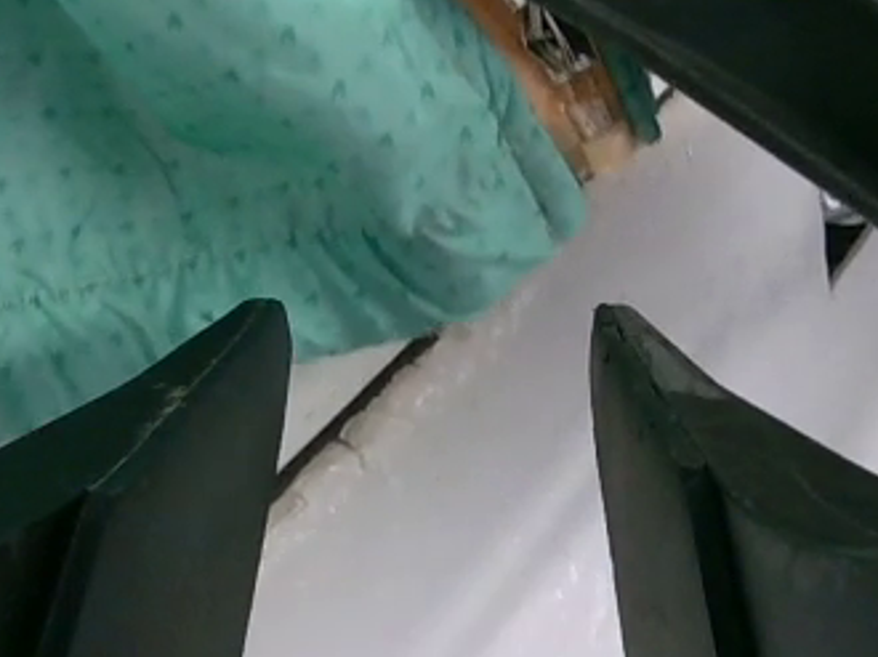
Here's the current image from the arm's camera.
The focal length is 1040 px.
Query: If the teal hem at <14, 328> were knocked straight sideways toward the farther of the photo's left and right edges, which edge would it head for, right or left?
Result: right
Query: With x counting up from the image's left edge, would assigning the metal slider at <554, 41>'s x to the teal hem at <14, 328> by mistake give an x that is too large or too small?
Result: too large
